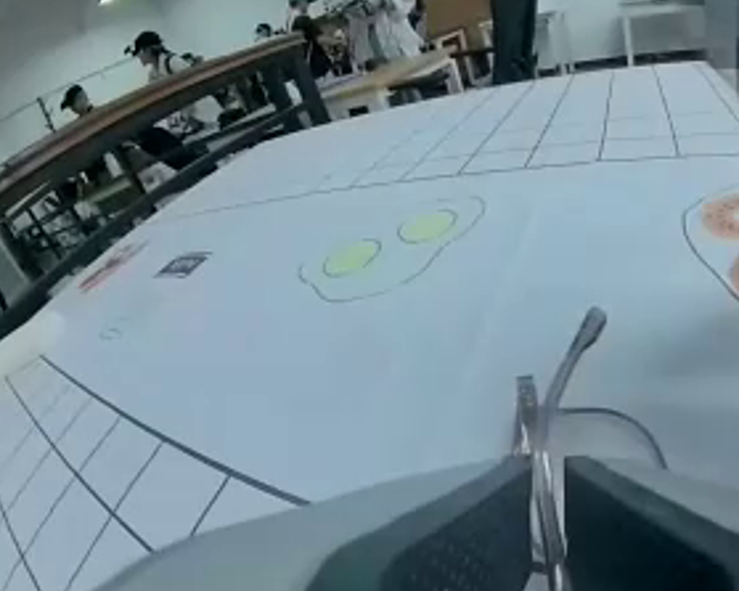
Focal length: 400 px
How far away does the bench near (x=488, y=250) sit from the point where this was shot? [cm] 24.7 centimeters.
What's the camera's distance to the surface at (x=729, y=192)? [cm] 18.0 centimeters.
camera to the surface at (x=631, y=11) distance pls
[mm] 2403 millimeters.
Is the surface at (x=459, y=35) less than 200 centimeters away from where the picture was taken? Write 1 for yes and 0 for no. 0
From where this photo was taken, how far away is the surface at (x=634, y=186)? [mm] 233 millimeters.
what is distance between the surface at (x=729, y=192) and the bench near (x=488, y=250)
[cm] 17.0 centimeters.
